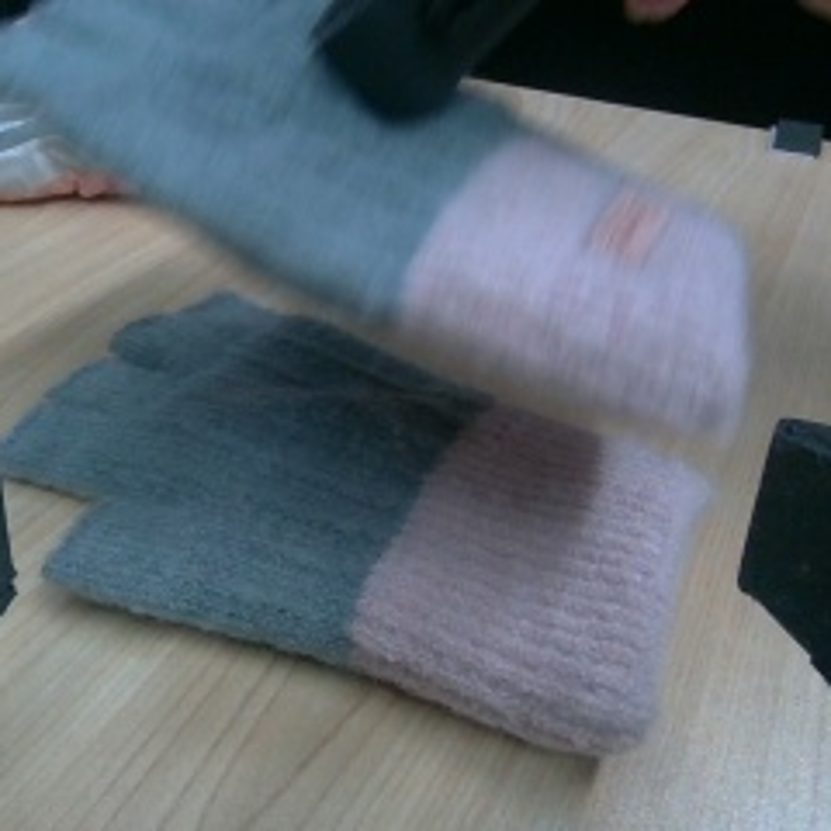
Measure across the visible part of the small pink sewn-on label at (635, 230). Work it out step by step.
True size ~ 1.0 cm
Edge pixels: (603, 215), (656, 241)
Apparent size = sqrt((656 - 603)**2 + (241 - 215)**2) = 59 px
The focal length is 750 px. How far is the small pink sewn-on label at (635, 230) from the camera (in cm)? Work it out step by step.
Distance from the camera = focal length * true size / apparent size = 750 * 1.0 / 59 = 12.7 cm
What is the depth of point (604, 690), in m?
0.130
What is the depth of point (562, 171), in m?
0.144
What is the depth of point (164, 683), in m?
0.144
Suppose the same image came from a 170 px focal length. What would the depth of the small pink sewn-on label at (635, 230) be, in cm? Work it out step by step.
Distance from the camera = focal length * true size / apparent size = 170 * 1.0 / 59 = 2.9 cm
